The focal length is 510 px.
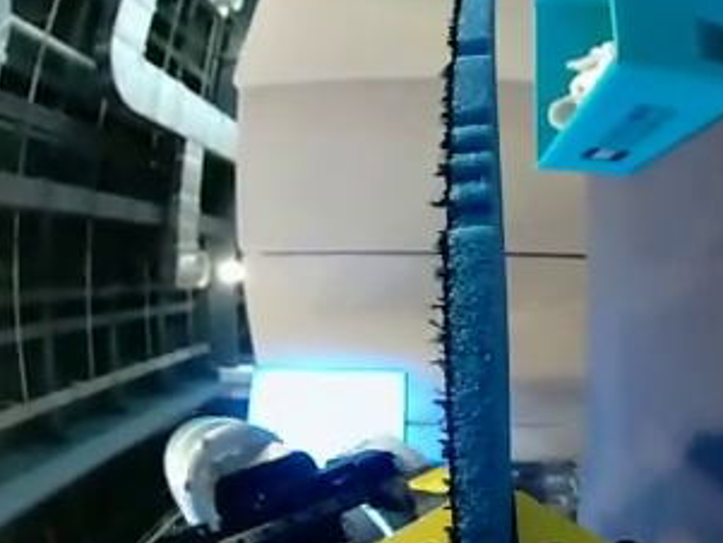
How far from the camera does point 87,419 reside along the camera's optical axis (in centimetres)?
619.9

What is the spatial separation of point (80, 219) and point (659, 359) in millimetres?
6861

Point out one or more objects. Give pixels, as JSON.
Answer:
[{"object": "insole", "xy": [474, 272]}]

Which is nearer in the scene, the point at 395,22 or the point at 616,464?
the point at 616,464

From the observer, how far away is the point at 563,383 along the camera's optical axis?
1974 millimetres

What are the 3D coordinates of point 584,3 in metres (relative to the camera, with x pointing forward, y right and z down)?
(0.670, 0.325, -0.439)

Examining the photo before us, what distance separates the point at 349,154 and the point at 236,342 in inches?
270.92

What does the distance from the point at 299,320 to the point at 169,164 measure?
6177mm

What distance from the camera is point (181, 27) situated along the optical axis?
258.31 inches

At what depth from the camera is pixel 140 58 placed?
19.272 ft

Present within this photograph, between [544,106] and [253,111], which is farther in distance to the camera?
[253,111]

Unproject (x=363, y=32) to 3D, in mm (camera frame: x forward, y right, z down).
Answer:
(1860, -36, -942)

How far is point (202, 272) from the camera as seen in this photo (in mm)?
7884

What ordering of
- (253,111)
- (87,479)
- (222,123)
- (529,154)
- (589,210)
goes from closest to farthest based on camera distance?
1. (589,210)
2. (529,154)
3. (253,111)
4. (87,479)
5. (222,123)

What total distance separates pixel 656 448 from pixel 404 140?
1.533 m

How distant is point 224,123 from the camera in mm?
7826

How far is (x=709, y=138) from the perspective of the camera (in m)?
0.413

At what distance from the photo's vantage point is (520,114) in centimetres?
175.8
